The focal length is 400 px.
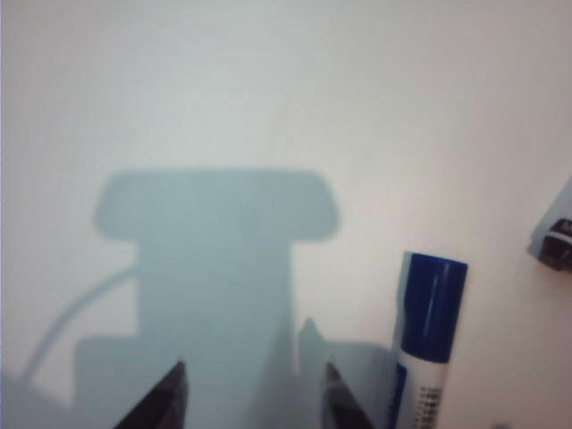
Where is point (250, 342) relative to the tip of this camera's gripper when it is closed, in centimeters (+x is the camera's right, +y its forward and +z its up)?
(-0.6, 4.7, -0.7)

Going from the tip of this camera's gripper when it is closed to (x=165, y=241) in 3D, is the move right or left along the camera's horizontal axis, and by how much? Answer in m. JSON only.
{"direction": "left", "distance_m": 0.037}

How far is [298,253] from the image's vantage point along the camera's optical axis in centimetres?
14.1

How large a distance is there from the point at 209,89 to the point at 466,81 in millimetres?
89

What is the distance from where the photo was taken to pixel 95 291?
148 mm

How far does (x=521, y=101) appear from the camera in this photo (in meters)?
0.136

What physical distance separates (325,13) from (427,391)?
0.128 metres

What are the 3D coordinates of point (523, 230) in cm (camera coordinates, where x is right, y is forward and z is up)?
(7.6, 13.5, -0.5)

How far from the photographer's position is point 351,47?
0.464 ft

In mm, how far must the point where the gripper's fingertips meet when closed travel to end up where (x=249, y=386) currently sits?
52

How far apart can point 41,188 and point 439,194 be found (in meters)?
0.143

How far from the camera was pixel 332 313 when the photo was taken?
0.140m

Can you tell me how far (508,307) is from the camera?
13.5 centimetres

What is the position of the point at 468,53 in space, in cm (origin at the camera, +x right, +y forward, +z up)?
(5.9, 13.8, 5.5)

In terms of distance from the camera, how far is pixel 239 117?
0.144 meters

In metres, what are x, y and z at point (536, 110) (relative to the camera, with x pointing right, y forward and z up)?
(0.081, 0.135, 0.035)

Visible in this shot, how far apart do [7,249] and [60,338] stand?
1.52 inches

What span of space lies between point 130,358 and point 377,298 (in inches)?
3.56

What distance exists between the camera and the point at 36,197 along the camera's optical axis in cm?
15.1

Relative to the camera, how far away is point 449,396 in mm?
136

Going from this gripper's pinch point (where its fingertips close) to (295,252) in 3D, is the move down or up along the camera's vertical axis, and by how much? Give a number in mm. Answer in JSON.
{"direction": "up", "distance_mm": 25}

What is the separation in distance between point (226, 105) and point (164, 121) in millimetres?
23
